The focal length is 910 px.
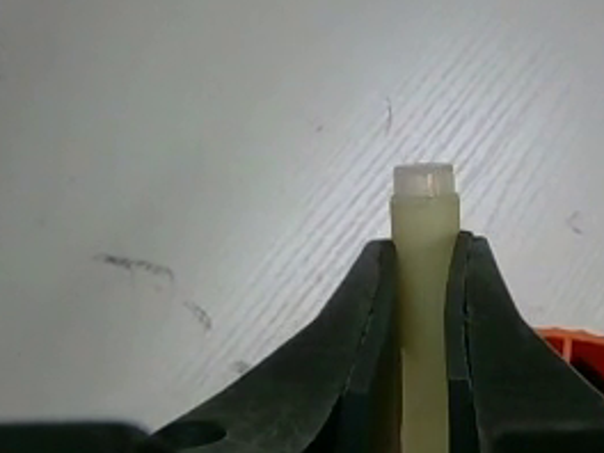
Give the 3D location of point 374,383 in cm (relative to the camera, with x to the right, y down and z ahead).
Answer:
(0.7, 1.6, 9.2)

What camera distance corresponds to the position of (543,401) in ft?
0.267

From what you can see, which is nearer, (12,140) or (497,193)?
(497,193)

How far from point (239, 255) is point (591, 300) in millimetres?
118

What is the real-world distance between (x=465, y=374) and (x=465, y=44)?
245 mm

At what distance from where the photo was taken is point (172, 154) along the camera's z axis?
32.2 centimetres

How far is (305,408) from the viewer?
0.084 metres

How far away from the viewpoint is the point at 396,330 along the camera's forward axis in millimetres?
104

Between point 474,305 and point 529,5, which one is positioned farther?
point 529,5

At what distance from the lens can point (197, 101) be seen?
32.5 cm

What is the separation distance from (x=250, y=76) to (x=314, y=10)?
0.112 ft

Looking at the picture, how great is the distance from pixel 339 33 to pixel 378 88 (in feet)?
0.084

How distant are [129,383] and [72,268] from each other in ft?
0.141

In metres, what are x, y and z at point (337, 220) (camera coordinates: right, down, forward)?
(0.012, -0.002, 0.309)

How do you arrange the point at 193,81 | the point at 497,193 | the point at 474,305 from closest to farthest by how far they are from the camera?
the point at 474,305 < the point at 497,193 < the point at 193,81

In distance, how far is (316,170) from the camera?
1.030 feet

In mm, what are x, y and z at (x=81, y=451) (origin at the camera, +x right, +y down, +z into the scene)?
(-8, 8, 36)

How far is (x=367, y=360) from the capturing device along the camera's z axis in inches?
3.76

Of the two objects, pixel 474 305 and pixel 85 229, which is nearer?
pixel 474 305

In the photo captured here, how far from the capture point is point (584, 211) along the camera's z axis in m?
0.298

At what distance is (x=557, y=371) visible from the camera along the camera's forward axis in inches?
3.53

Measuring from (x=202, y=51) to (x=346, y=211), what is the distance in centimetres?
7.9

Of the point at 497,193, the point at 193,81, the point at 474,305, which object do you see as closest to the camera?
the point at 474,305
